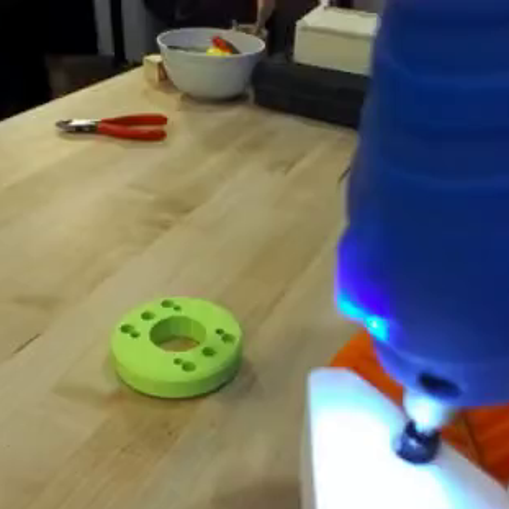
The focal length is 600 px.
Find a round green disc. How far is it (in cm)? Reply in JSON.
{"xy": [177, 334], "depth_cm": 41.9}
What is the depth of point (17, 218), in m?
0.545
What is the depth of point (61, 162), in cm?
64.8
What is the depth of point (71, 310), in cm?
44.3
